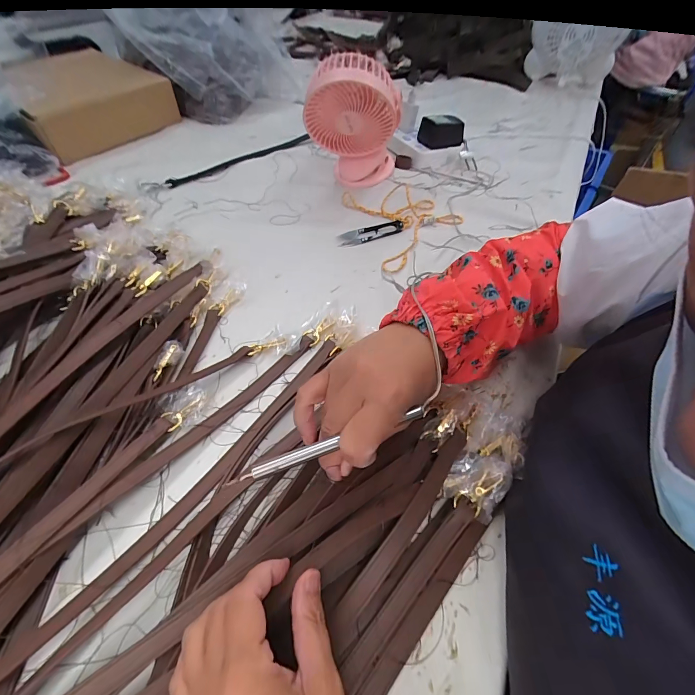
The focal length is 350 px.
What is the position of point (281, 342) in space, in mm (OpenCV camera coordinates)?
(-75, -5, 396)

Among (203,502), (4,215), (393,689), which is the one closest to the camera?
(393,689)

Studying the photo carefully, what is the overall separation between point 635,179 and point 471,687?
722 mm

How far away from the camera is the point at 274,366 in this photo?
385 millimetres

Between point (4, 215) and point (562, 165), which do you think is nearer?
point (4, 215)

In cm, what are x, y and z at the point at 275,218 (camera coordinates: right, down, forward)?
(-11.4, -20.5, 55.2)

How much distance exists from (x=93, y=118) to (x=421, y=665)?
115.0 centimetres

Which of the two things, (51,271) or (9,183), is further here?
(9,183)

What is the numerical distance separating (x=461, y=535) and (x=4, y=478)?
1.169 feet

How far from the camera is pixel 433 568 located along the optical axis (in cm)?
26.3

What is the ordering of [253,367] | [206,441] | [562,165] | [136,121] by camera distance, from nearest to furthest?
1. [206,441]
2. [253,367]
3. [562,165]
4. [136,121]

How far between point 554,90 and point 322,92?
793 millimetres

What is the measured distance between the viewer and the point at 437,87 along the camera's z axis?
92.9cm

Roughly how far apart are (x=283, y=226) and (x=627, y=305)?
442mm

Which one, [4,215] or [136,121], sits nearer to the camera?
[4,215]

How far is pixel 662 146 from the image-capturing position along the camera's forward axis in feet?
5.502

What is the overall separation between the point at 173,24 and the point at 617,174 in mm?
1853

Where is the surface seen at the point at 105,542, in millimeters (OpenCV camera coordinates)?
(-194, 156, 278)

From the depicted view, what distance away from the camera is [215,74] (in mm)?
632

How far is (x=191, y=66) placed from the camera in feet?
2.073

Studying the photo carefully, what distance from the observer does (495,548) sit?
0.277 meters

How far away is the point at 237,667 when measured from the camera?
17.6 centimetres

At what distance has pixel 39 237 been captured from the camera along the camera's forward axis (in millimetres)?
440
